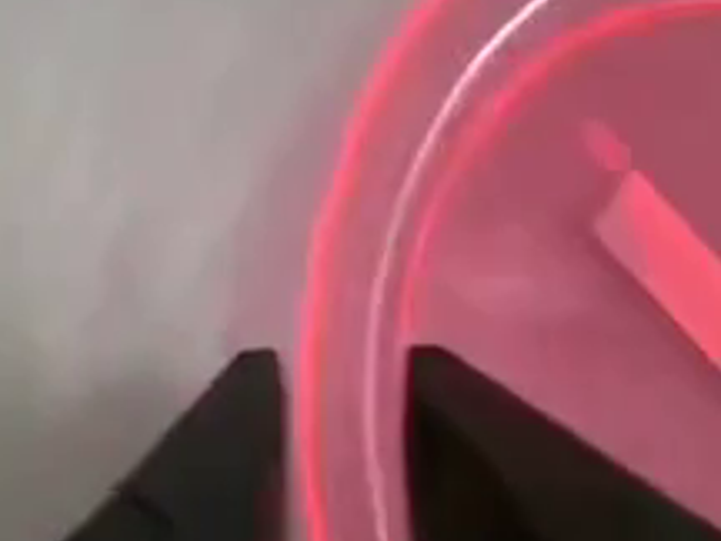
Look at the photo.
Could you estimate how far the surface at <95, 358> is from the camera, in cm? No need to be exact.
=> Approx. 13 cm
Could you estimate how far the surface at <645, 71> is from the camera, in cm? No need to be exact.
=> Approx. 17 cm
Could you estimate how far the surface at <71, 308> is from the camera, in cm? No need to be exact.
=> Approx. 13 cm
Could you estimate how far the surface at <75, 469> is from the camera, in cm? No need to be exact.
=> Approx. 13 cm
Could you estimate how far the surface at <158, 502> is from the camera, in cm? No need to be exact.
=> Approx. 7 cm
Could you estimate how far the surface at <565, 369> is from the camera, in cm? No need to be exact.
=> Approx. 16 cm
